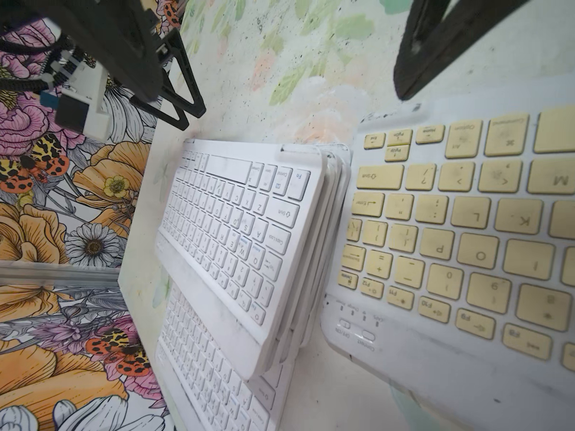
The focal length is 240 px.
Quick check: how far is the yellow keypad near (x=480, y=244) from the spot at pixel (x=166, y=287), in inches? 15.5 inches
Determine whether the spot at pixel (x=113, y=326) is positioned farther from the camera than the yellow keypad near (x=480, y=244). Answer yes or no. Yes
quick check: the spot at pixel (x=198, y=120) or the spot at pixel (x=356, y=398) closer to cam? The spot at pixel (x=356, y=398)
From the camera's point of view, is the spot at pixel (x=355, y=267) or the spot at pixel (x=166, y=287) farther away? The spot at pixel (x=166, y=287)
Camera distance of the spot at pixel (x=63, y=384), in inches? 12.5 inches
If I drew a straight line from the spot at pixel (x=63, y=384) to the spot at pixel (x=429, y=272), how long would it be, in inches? 18.8 inches
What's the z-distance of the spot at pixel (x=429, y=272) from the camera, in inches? 5.2 inches
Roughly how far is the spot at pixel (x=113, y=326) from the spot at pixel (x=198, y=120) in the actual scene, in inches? 17.1 inches
